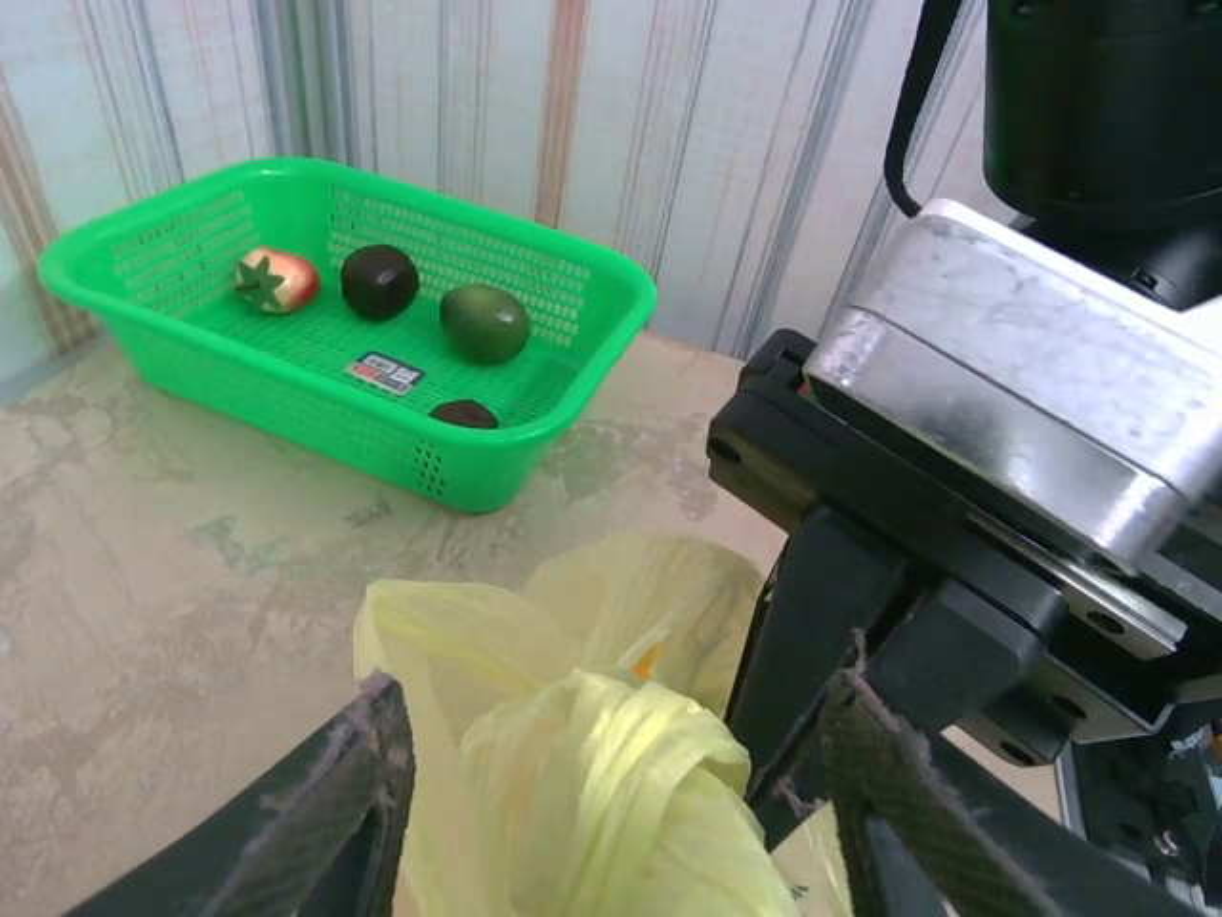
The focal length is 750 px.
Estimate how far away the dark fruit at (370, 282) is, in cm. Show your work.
Real span: about 6.1 cm
Opposite edges: (342, 282), (419, 282)
Span in pixels = 419 - 342 = 77 px
Depth = focal length * real span / span in pixels = 750 * 6.1 / 77 = 59.4 cm
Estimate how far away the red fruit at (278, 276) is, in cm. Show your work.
Real span: about 4.9 cm
Opposite edges: (269, 312), (284, 253)
Span in pixels = sqrt((284 - 269)^2 + (312 - 253)^2) = 61 px
Depth = focal length * real span / span in pixels = 750 * 4.9 / 61 = 60.2 cm
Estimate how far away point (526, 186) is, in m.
0.721
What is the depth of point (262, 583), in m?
0.427
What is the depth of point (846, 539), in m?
0.136
